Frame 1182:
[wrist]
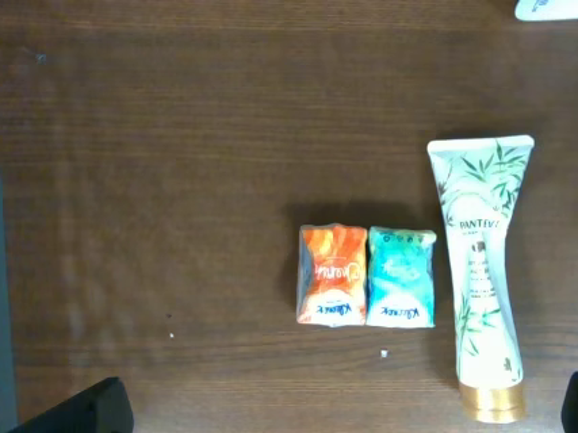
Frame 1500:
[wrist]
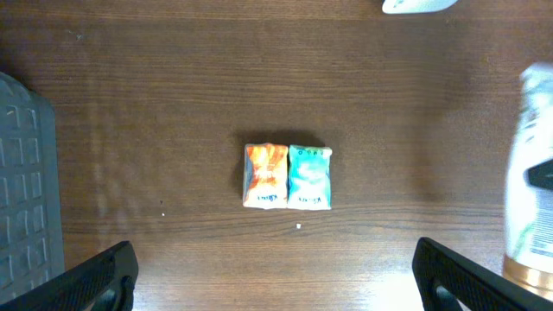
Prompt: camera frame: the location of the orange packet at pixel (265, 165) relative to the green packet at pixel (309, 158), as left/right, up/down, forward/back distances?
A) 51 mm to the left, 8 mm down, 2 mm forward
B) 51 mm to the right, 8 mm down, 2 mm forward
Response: A

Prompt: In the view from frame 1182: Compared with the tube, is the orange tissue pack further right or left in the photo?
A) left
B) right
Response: A

